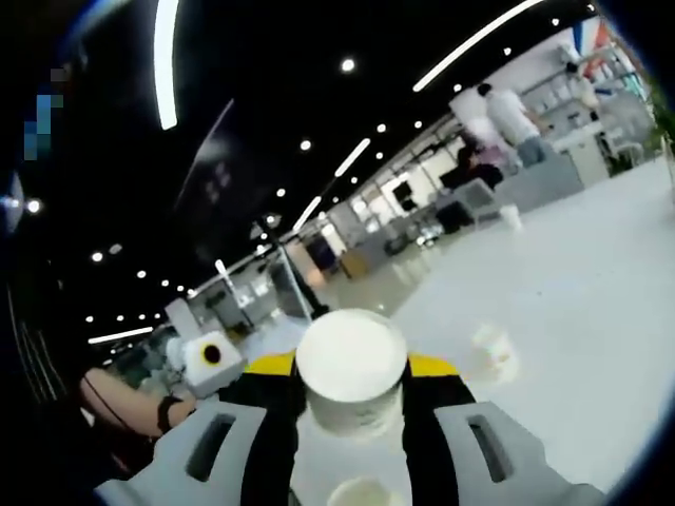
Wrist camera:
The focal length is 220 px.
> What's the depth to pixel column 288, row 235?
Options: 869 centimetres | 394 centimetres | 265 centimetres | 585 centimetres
585 centimetres
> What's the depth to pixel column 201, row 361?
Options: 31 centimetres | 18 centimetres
18 centimetres
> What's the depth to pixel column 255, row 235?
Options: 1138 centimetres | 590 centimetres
590 centimetres
